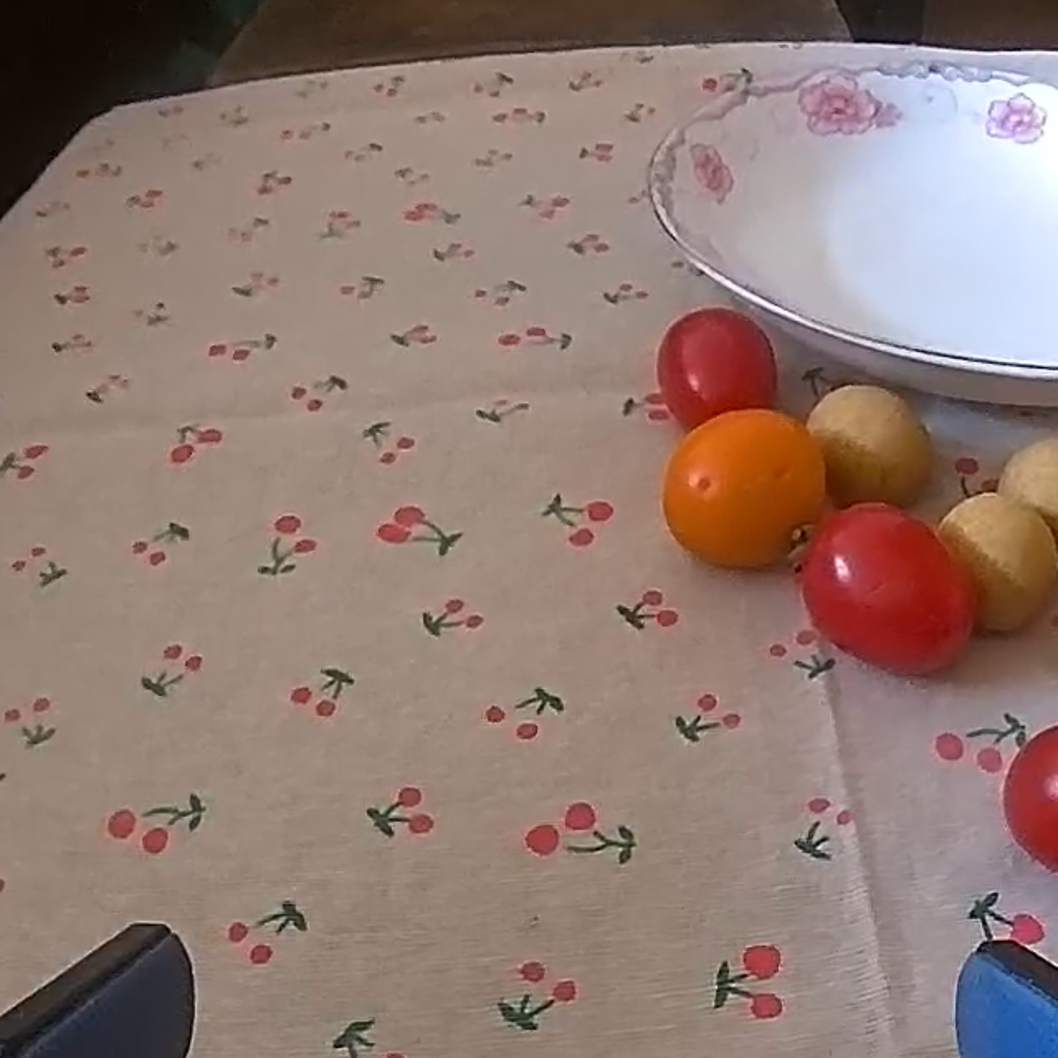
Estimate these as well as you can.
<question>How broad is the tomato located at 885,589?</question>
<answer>About 3.6 centimetres across.</answer>
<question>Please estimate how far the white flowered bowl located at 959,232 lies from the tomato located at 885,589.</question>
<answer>Best guess: 17.3 centimetres.</answer>
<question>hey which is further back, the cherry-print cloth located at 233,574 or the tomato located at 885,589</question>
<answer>The farther one is the cherry-print cloth.</answer>
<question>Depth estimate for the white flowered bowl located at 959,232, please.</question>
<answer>It's roughly 34.6 centimetres from the lens.</answer>
